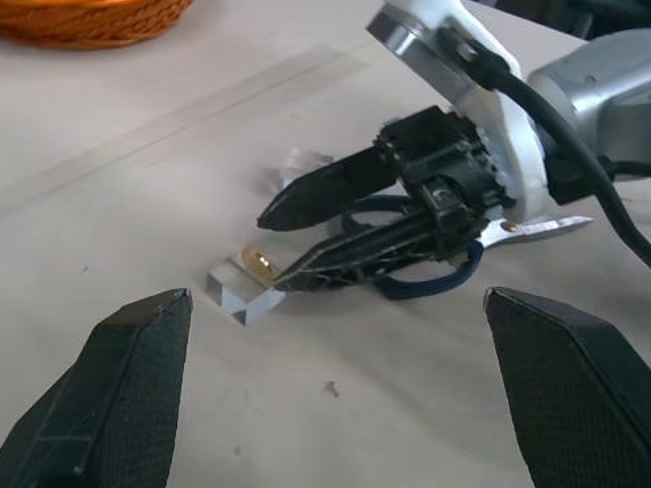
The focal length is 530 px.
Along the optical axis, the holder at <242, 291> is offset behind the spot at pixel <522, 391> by 166 mm.
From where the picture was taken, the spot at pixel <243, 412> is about 218 mm away.
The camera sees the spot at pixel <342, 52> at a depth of 485 mm.
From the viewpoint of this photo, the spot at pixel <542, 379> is 82 mm away.
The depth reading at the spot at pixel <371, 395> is 234 mm.
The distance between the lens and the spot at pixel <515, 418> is 93 mm.
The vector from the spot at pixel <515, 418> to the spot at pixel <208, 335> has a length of 176 mm.
